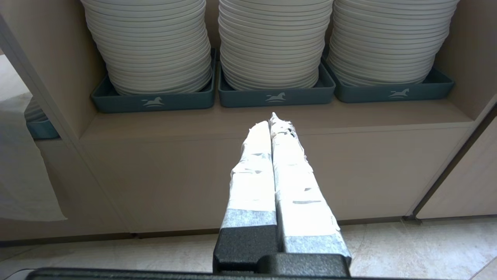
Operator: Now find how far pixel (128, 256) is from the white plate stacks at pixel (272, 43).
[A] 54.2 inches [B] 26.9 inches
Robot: [B] 26.9 inches
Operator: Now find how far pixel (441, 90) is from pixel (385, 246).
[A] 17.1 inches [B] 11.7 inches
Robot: [A] 17.1 inches
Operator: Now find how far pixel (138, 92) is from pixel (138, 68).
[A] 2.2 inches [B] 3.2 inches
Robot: [A] 2.2 inches
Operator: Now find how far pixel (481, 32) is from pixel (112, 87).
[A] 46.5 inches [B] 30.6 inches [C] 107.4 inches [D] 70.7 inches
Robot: [B] 30.6 inches
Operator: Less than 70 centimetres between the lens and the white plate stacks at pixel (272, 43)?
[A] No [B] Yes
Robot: [B] Yes
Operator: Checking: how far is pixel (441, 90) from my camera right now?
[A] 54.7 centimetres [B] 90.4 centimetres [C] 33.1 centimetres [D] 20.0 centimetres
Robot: [A] 54.7 centimetres
